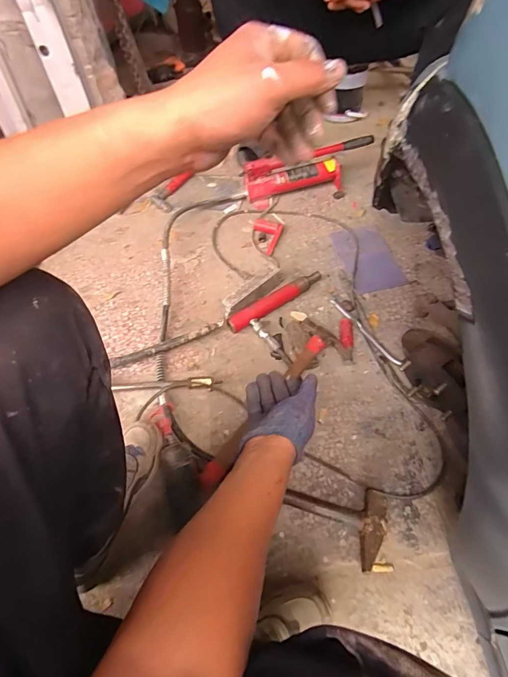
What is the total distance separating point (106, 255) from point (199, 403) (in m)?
0.52

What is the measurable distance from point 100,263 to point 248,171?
0.48 m

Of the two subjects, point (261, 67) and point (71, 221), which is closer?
point (261, 67)

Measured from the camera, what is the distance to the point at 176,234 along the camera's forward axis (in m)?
1.09

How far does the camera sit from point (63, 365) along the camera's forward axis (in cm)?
37.4

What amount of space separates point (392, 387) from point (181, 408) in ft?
1.46

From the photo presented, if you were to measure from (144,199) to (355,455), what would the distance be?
3.022 ft

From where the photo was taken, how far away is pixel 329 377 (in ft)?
2.78

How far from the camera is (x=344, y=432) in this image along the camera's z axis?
78.2cm

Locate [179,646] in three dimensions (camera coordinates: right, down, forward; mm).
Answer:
(-52, 213, 287)

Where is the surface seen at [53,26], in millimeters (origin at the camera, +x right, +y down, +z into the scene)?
(-495, -773, 918)

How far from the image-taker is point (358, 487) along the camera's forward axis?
2.386ft

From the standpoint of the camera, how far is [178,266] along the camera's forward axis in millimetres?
1026

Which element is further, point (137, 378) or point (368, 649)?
point (137, 378)

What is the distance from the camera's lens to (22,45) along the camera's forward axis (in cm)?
97.1

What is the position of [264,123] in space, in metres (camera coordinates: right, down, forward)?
(0.008, -0.158, 0.273)

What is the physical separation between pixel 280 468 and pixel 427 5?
1167mm

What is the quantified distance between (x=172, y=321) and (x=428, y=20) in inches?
40.15

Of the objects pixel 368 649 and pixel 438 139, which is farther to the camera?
pixel 438 139

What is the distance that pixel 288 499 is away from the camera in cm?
69.5

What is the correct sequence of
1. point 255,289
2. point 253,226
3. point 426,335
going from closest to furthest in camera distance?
point 426,335, point 255,289, point 253,226

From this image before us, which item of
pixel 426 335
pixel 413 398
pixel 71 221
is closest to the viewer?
pixel 71 221

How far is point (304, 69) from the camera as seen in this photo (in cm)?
26.7
